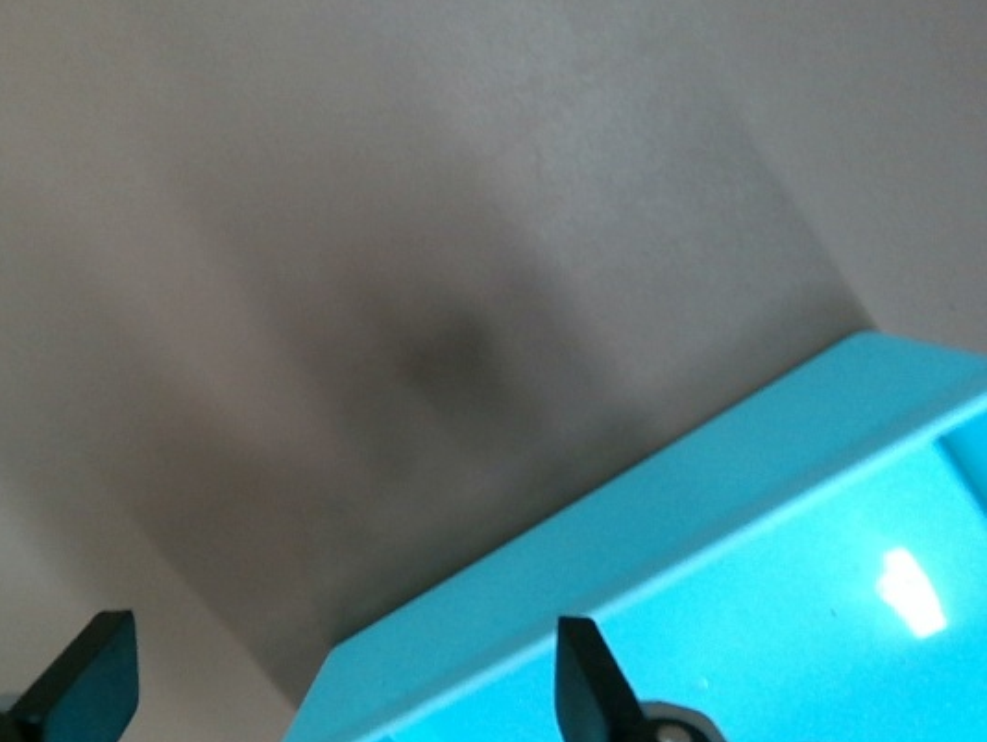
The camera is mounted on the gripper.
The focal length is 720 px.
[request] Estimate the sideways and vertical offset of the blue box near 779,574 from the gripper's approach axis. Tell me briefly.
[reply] It's 7.2 inches right and 1.9 inches down.
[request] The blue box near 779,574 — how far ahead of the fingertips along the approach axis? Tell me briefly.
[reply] I'd say 5.8 inches.
